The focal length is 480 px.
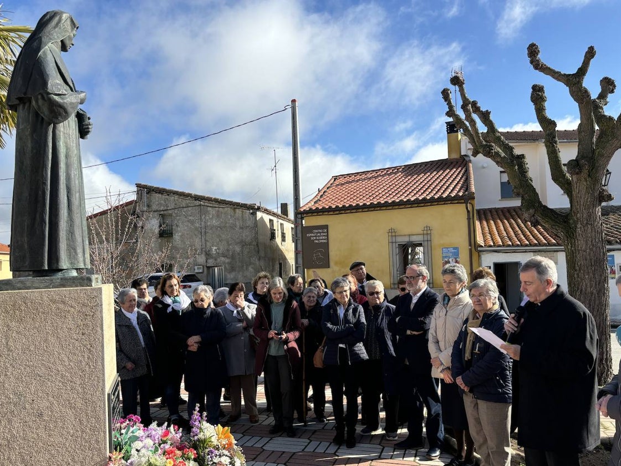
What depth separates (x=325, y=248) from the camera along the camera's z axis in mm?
16496

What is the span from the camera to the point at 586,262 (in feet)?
20.7

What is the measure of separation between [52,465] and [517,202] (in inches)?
747

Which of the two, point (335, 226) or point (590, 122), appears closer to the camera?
point (590, 122)

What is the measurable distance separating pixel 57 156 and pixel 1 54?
14.3 feet

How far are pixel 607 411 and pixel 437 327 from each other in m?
1.98

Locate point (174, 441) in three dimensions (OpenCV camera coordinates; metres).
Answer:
(-0.88, 1.35, 3.13)

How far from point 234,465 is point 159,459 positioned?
54cm

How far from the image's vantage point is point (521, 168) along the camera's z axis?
23.2 ft

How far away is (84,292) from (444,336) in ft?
9.82

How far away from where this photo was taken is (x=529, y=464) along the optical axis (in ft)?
10.7

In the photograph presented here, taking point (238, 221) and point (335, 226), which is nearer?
point (335, 226)

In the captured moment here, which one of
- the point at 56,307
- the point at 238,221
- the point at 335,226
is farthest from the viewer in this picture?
the point at 238,221

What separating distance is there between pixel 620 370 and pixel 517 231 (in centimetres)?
1428

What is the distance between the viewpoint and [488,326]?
369cm

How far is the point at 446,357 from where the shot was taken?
13.7ft

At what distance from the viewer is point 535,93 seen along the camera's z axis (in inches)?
276

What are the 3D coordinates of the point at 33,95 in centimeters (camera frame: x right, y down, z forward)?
(-163, -81, 285)

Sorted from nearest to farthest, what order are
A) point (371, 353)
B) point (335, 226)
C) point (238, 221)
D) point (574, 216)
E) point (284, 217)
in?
1. point (371, 353)
2. point (574, 216)
3. point (335, 226)
4. point (238, 221)
5. point (284, 217)

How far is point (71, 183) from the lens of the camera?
3.01 meters

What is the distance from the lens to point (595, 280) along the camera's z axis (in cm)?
624

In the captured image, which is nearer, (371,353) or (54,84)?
(54,84)

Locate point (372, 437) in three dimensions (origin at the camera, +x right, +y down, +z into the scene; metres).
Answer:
(0.65, 2.14, 5.04)
